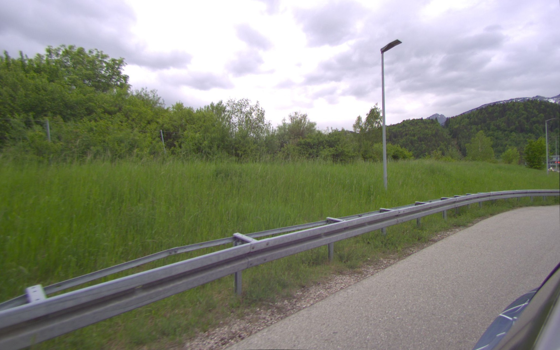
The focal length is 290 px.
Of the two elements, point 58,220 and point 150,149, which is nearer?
point 58,220

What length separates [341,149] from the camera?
19.9 metres

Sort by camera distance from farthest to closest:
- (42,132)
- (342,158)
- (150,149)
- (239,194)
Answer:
(342,158)
(150,149)
(42,132)
(239,194)

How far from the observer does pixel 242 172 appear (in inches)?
349

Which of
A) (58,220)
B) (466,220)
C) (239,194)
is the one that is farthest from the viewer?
(466,220)

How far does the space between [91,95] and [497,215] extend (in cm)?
1790

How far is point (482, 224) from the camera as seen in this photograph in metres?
8.13

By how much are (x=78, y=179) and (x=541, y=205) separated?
17.5 meters

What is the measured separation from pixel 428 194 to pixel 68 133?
14.1 m

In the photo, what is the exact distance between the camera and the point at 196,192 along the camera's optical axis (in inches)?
269

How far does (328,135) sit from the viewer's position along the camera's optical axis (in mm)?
20568

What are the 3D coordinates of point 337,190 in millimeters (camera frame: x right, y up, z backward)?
(1928, -588, -9208)

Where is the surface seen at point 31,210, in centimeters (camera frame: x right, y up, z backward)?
(-372, -57, -441)

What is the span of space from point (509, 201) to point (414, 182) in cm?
374

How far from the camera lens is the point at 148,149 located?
1245 cm

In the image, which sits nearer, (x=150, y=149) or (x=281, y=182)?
(x=281, y=182)

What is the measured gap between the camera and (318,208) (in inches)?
297

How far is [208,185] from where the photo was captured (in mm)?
7441

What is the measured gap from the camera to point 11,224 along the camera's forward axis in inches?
161

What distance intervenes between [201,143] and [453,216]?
1047cm

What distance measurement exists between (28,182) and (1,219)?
4.40 ft

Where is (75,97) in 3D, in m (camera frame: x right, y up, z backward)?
(-9.63, 3.43, -13.90)
